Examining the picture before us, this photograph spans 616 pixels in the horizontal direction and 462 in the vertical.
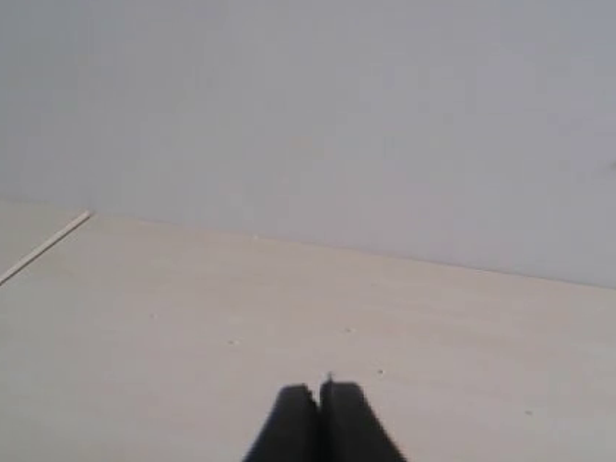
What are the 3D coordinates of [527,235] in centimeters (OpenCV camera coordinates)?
(20.9, 0.4, 68.9)

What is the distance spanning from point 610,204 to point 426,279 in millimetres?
179

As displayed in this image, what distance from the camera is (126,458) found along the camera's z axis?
0.436 meters

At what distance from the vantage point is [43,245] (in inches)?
27.75

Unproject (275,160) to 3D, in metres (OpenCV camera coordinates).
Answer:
(-0.032, -0.069, 0.710)

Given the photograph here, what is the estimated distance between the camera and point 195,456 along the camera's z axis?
439mm

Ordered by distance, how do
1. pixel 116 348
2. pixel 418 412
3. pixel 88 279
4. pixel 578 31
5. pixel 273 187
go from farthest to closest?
pixel 273 187 → pixel 88 279 → pixel 578 31 → pixel 116 348 → pixel 418 412

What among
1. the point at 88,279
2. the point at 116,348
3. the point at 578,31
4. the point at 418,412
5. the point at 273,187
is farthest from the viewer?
the point at 273,187

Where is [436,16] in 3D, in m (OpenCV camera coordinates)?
(0.109, -0.181, 0.618)

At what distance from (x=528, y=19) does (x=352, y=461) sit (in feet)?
1.904

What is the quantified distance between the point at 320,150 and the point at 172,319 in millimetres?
221

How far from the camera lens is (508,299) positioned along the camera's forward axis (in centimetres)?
65.8

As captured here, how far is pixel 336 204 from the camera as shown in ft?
2.353

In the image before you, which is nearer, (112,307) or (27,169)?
(112,307)

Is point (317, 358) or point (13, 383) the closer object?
point (13, 383)

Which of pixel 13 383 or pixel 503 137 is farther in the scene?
pixel 503 137

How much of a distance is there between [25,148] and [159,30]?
208 millimetres

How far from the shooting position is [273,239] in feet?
2.463

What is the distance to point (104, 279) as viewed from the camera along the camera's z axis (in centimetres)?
64.9

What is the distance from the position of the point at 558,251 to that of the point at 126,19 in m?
0.460

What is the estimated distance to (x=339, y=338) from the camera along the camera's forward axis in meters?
0.578

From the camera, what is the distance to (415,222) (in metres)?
0.708

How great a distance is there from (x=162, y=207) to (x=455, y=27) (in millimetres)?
348
